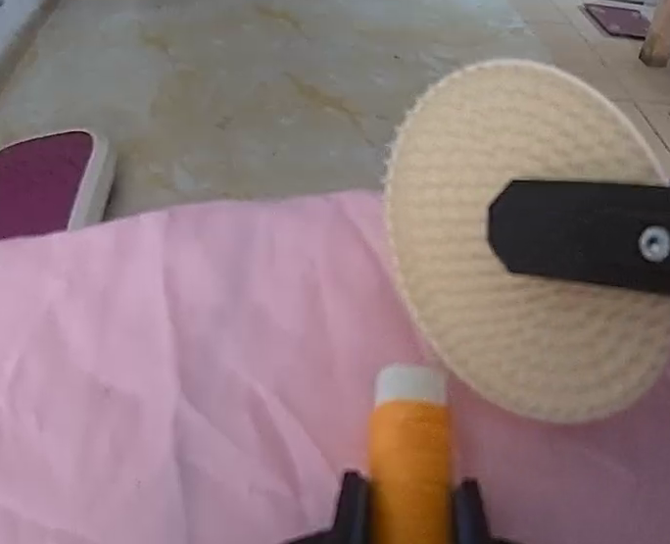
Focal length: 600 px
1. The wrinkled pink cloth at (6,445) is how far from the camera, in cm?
13 cm.
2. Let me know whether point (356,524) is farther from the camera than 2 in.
Yes.
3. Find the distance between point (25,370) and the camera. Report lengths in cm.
14 cm.
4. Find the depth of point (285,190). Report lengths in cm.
134 cm.
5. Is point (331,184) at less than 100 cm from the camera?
No.
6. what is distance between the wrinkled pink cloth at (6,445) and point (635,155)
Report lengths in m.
0.15 m.
